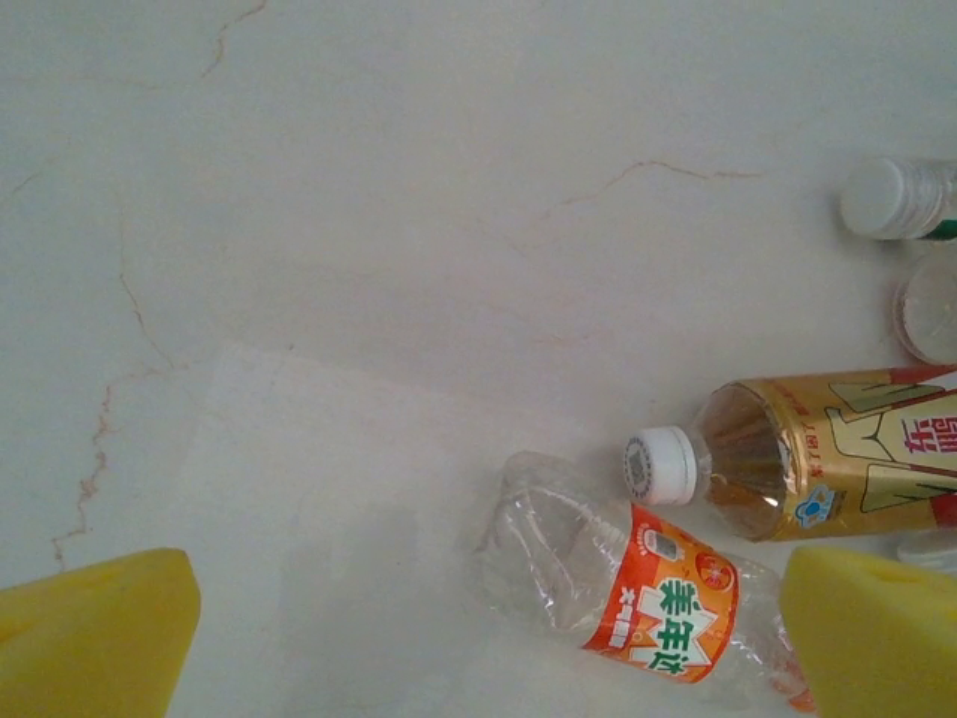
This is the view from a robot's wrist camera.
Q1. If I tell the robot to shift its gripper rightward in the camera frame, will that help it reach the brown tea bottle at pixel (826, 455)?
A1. yes

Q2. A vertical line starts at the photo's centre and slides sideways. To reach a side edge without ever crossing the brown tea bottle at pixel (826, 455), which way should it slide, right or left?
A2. left

